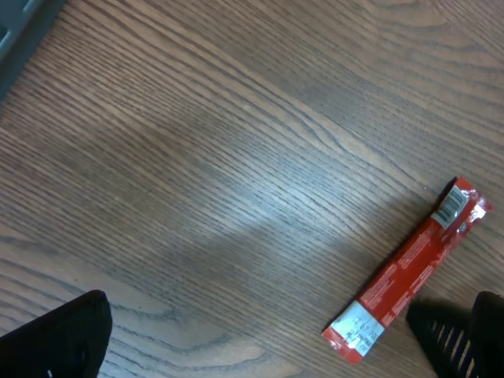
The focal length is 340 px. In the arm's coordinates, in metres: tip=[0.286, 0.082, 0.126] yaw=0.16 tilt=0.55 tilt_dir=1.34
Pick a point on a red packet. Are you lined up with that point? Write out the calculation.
Red packet: at (353, 332)
Where the gripper would land: (238, 250)
Error right in the picture ≈ 0.079 m
Error up in the picture ≈ -0.057 m
Picture right, in the arm's axes = (cos(yaw), sin(yaw)) = (cos(0.16), sin(0.16)) = (0.987, 0.159)
Picture up, in the arm's axes = (-sin(yaw), cos(yaw)) = (-0.159, 0.987)
Move = error right × picture right + error up × picture up = 0.079 × (0.987, 0.159) + (-0.057) × (-0.159, 0.987) = (0.087, -0.044) m
New position = tip + move = (0.286, 0.082) + (0.087, -0.044) = (0.373, 0.038) m
Length of the move = √(0.087² + (-0.044)²) = 0.097 m
Lined up (within 0.02 m)? 0.097 ≥ 0.02, so no
